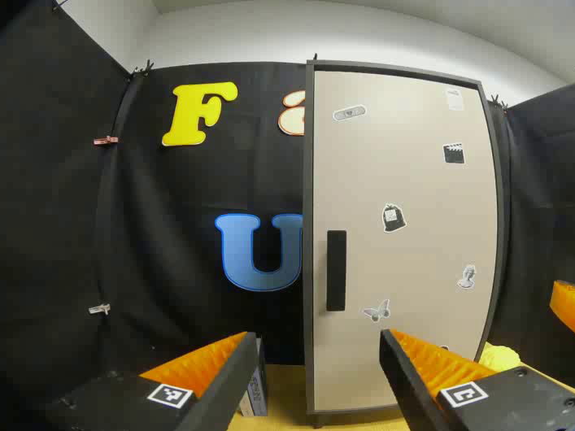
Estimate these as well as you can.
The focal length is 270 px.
So how far is the surface at [356, 270] from the surface at [260, 96]? Answer in centimetres. Just the number. Answer: 84.9
What's the range from the camera to the surface at [255, 45]? Answer in centimetres. Just the number. Answer: 95.0
The surface at [356, 270] closer than the surface at [260, 96]? Answer: Yes.
